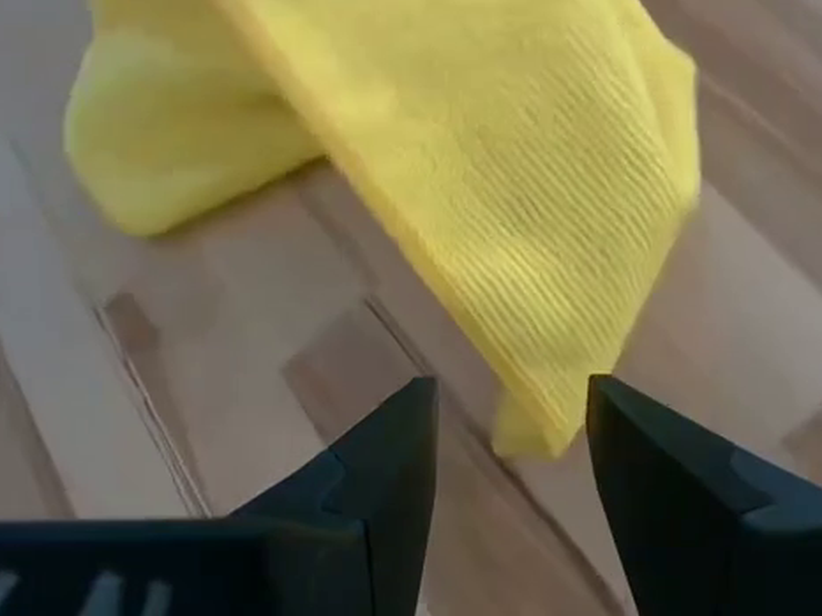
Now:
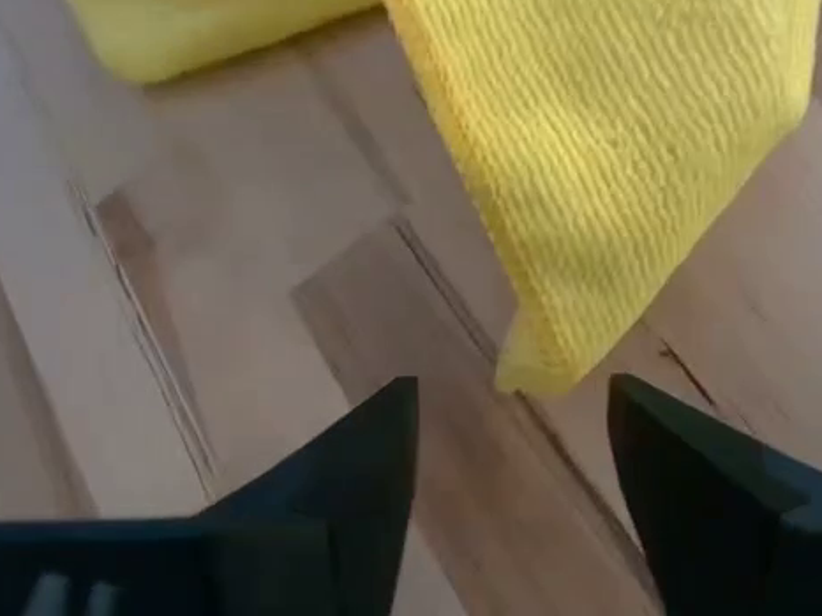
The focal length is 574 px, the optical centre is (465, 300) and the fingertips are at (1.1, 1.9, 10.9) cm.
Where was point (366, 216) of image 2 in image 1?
[341, 298]
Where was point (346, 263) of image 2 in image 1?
[327, 338]
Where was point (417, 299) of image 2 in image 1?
[388, 363]
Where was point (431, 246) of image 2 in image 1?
[398, 317]
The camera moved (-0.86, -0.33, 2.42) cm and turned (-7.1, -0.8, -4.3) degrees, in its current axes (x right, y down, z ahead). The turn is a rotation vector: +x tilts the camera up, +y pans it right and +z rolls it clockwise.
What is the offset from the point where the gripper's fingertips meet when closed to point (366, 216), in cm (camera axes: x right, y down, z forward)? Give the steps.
In image 1: (341, 298)
Lens distortion: small
Corrected for the turn = (341, 298) rotated by (7.1, 0.8, 4.3) degrees = (351, 218)
Disparity in x = 351 − 366 = -15 px
Pixels from centre = 351 − 465 = -114 px
Depth = (focal length × move right − pixels from centre × move ahead) / disparity = (574 × (-0.86) − (-114) × 2.42) / (-15) = (-493.64 − (-275.88)) / (-15) = -217.76 / (-15) = 14.5 cm
Right of the camera = (x − centre x) × depth / focal length = (366 − 465) × 14.5 / 574 = -2.5 cm
Down from the camera = (y − centre y) × depth / focal length = (216 − 300) × 14.5 / 574 = -2.1 cm
From the fingertips = (right, down, depth) − fingertips = (-2.5, -2.1, 14.5) − (1.1, 1.9, 10.9) = (-3.6, -4.0, 3.6) cm
Between the fingers? no
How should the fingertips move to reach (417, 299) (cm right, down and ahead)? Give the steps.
In image 1: (388, 363)
Lens distortion: small
Corrected for the turn = (388, 363) rotated by (7.1, 0.8, 4.3) degrees = (395, 286)
Disparity in x = 395 − 417 = -22 px
Pixels from centre = 395 − 465 = -70 px
Depth = (focal length × move right − pixels from centre × move ahead) / disparity = (574 × (-0.86) − (-70) × 2.42) / (-22) = (-493.64 − (-169.4)) / (-22) = -324.24 / (-22) = 14.7 cm
Right of the camera = (x − centre x) × depth / focal length = (417 − 465) × 14.7 / 574 = -1.2 cm
Down from the camera = (y − centre y) × depth / focal length = (299 − 300) × 14.7 / 574 = 0.0 cm
From the fingertips = (right, down, depth) − fingertips = (-1.2, 0.0, 14.7) − (1.1, 1.9, 10.9) = (-2.3, -1.9, 3.8) cm
Between the fingers? no
